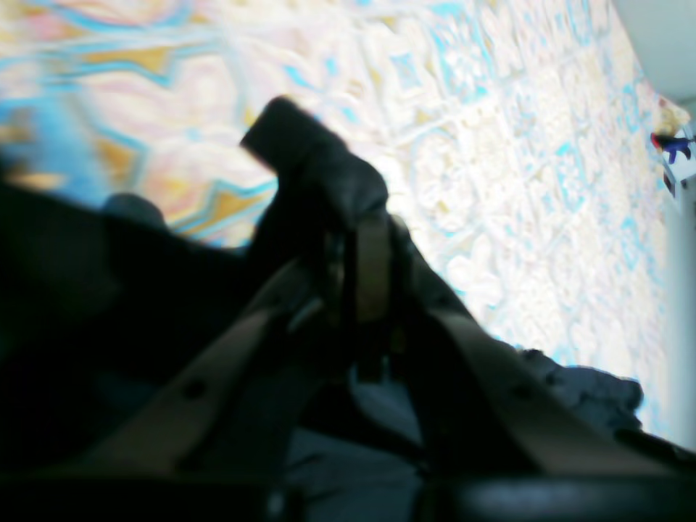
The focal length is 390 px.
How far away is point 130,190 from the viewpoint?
175 millimetres

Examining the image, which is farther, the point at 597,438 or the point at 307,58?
the point at 307,58

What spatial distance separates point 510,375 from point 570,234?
1.618 ft

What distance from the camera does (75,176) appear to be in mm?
164

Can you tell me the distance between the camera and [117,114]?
175 millimetres

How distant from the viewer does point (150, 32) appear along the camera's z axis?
18.6 centimetres

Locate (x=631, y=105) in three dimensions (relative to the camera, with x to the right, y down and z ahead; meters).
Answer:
(0.559, -0.306, 0.746)

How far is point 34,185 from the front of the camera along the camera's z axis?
0.155 metres

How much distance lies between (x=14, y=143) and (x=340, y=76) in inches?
6.97

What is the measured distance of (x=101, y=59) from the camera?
0.173m

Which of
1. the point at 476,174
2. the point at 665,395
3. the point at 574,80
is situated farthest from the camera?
the point at 665,395

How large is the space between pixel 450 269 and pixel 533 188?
19.0 cm

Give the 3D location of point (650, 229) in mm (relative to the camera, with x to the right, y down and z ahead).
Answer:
(602, -63, 750)

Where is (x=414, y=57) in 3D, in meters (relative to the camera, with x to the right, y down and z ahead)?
(0.052, -0.160, 0.308)

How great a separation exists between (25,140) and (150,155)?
0.142ft

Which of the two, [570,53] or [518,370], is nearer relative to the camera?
[518,370]

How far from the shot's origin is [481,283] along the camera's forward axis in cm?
34.0

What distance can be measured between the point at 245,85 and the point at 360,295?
0.166 m

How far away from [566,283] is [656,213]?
20.86 inches

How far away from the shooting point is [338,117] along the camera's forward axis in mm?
254

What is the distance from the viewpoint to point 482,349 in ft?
0.239

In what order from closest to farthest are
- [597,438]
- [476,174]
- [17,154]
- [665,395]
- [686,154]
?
1. [597,438]
2. [17,154]
3. [476,174]
4. [665,395]
5. [686,154]

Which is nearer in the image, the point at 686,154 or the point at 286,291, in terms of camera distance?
the point at 286,291
